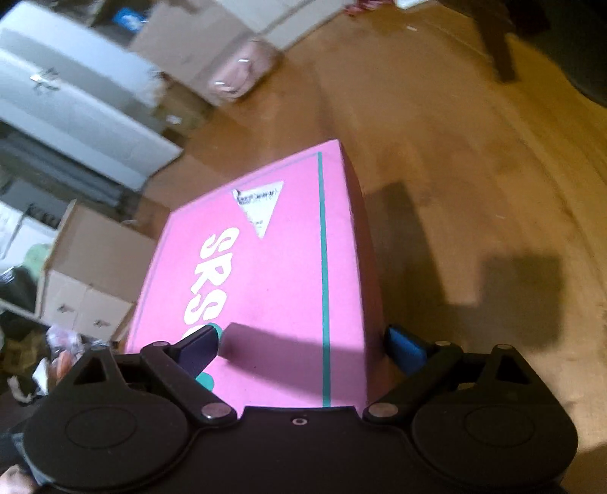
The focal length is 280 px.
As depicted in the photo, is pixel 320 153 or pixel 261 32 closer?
pixel 320 153

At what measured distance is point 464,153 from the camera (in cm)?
30.2

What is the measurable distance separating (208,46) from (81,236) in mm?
952

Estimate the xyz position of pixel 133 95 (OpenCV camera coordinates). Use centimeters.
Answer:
(-101.3, -103.2, 127.7)

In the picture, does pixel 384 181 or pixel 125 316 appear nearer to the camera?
pixel 384 181

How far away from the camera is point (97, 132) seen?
47.09 inches

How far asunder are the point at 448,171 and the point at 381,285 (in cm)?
17.1

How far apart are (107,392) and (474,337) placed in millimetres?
287

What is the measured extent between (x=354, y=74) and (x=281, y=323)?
63.5cm

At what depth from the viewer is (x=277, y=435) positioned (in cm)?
5.0

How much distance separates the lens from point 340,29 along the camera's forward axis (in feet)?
2.337

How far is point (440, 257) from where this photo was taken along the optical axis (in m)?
0.287

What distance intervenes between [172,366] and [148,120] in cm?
156.8

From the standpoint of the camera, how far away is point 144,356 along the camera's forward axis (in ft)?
0.253

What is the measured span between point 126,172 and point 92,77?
0.801m

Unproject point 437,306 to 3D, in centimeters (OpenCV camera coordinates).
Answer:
(14.6, 4.3, 27.1)

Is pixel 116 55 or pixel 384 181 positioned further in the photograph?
pixel 116 55

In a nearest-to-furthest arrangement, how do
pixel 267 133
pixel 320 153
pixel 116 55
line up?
pixel 320 153 < pixel 267 133 < pixel 116 55

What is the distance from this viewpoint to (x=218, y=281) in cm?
17.5

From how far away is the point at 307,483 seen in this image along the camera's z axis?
3.7cm

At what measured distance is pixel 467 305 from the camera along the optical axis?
0.249 metres

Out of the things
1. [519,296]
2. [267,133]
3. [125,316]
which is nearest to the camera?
[519,296]

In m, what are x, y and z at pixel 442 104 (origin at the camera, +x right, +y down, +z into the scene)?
(0.226, -0.252, 0.349)
